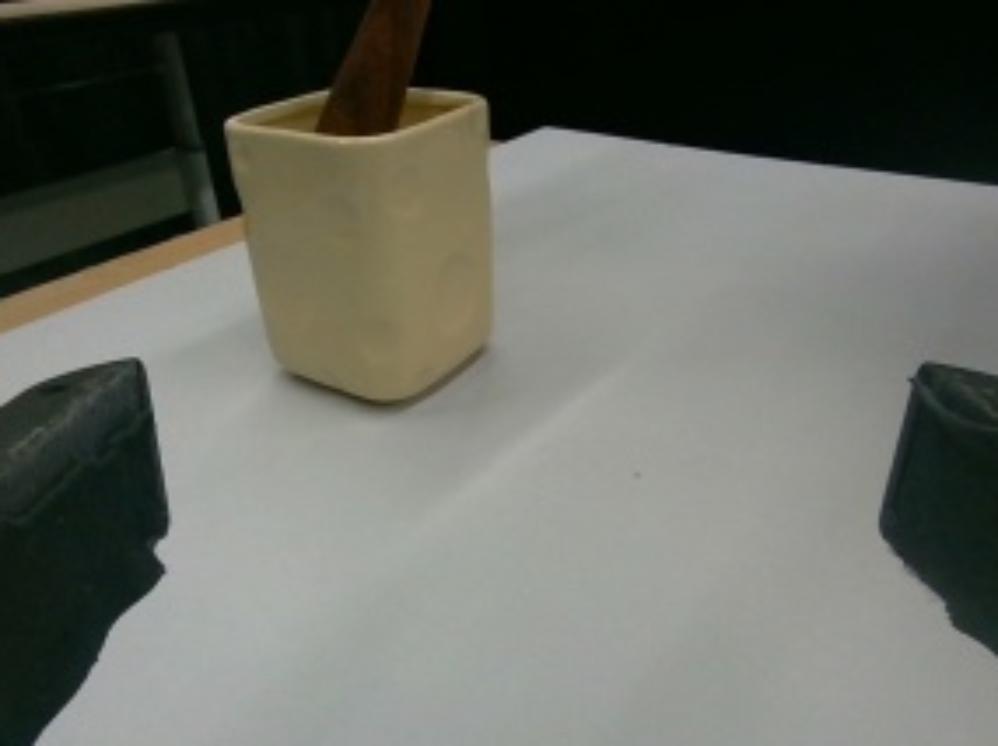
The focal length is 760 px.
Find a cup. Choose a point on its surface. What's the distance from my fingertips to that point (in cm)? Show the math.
Where the fingertips would meet: at (538, 463), depth: about 11.2 cm
Cup: at (362, 204), depth: about 26.2 cm
Forward = object depth - fingertip depth = 26.2 - 11.2 = 15.0 cm
Right of the fingertips: about -4.6 cm
Down from the fingertips: about -8.0 cm
Total distance = sqrt(forward^2 + right^2 + down^2) = sqrt(15.0^2 + (-4.6)^2 + (-8.0)^2) = 17.6 cm
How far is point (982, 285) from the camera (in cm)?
38.8
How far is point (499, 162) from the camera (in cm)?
61.3
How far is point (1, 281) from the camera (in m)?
1.581
